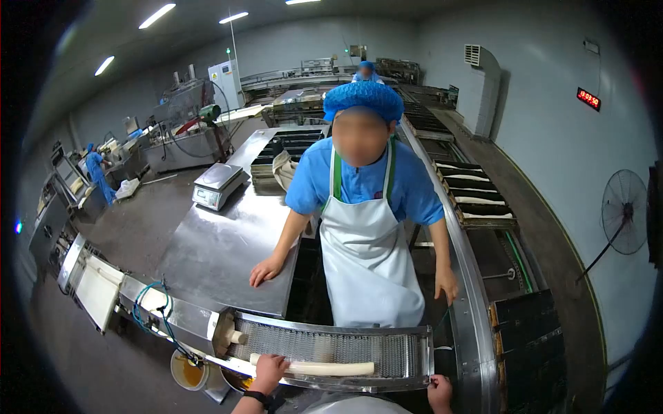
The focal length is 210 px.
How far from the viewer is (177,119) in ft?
9.54

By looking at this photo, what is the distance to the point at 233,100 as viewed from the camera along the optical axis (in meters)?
4.05

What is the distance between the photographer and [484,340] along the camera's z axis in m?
0.51

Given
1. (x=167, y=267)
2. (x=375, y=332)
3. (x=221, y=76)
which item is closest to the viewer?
(x=375, y=332)

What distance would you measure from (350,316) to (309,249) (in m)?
0.50

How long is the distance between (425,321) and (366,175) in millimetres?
1759

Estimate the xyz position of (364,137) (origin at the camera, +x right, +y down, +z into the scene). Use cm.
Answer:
(6.2, -19.5, 50.5)

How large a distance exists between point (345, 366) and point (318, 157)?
67.3 centimetres

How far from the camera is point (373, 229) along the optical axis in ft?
2.52

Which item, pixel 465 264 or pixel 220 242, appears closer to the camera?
pixel 465 264

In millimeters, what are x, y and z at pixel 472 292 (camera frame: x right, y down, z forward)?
(500, 288, 646)

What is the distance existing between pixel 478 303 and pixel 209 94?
5509 mm

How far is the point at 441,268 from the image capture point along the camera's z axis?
0.72 m

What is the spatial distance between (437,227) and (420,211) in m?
0.10

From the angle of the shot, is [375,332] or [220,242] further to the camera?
[220,242]

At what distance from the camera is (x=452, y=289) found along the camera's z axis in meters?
0.68

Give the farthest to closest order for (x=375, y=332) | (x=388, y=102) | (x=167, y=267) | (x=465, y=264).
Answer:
(x=167, y=267) > (x=465, y=264) > (x=375, y=332) > (x=388, y=102)

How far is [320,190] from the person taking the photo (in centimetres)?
73.7

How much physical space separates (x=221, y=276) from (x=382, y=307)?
71.1cm

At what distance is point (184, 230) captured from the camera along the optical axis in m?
1.03

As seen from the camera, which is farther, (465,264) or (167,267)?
(167,267)

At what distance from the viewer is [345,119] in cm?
49.2

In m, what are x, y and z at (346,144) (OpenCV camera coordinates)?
(0.018, -0.181, 0.523)
